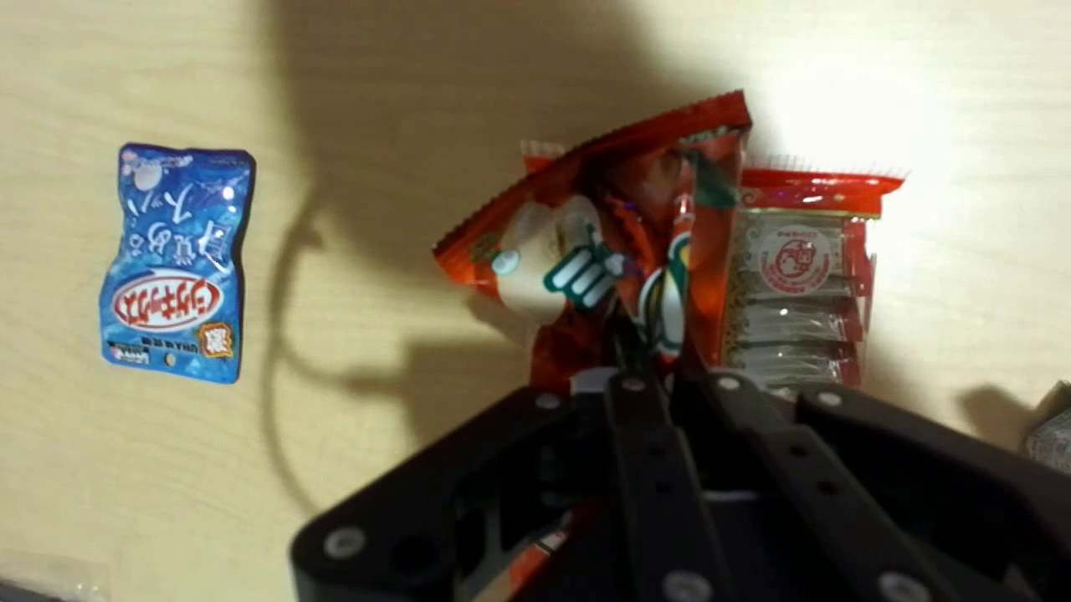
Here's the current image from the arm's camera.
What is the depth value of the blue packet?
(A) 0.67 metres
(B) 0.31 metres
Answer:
(B) 0.31 metres
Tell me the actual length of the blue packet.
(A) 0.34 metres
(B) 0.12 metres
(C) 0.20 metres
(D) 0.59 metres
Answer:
(B) 0.12 metres
